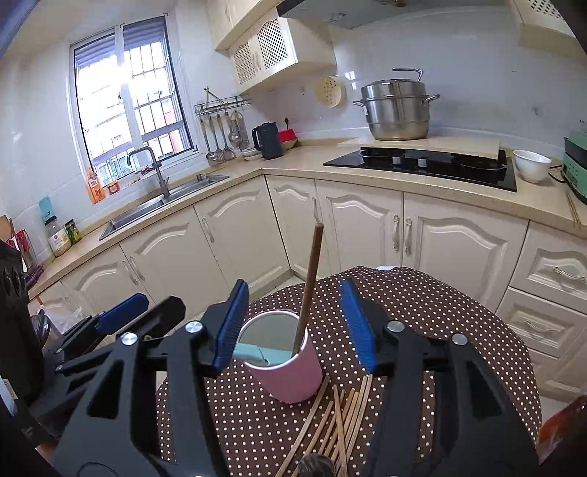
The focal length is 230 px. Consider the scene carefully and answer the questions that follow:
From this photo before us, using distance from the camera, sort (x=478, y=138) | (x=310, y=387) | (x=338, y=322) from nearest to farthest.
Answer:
(x=310, y=387) < (x=338, y=322) < (x=478, y=138)

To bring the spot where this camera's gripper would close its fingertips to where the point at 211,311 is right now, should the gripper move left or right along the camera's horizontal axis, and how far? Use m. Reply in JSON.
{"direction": "left", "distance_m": 0.037}

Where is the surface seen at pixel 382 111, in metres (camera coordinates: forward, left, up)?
(0.742, -0.335, 0.439)

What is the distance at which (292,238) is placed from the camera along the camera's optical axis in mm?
1320

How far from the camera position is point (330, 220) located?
97.5 cm

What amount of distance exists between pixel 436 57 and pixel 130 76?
78.38 inches

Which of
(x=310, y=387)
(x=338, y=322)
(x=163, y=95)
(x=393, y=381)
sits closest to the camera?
(x=393, y=381)

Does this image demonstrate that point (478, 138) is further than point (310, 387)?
Yes

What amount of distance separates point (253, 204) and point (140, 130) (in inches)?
42.78

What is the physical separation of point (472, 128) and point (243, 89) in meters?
1.528

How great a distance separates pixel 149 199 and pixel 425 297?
161.6cm

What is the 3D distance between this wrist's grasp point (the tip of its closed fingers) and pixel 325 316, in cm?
25.6

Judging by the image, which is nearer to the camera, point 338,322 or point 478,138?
point 338,322

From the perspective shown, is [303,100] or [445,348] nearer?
[445,348]

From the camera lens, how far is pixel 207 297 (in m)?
1.185

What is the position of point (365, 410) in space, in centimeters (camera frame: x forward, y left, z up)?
(19.6, -8.5, -22.2)

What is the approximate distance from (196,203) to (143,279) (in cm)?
47.4

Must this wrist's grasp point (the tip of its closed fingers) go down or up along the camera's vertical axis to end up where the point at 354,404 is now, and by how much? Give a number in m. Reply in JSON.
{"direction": "down", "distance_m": 0.179}

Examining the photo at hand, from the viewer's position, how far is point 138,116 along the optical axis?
124.7 cm

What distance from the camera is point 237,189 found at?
1168 mm

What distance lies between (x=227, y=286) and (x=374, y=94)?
4.021ft

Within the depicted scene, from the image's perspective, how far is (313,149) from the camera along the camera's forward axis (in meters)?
1.432

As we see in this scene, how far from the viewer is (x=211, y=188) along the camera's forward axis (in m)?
1.075

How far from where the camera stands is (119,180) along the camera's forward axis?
121.2 centimetres

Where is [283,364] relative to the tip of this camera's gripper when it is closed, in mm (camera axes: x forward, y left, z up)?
(54, 12, -93)

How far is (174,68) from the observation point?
121.6 cm

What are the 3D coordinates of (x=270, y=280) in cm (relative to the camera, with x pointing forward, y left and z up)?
(145.3, 15.9, -35.0)
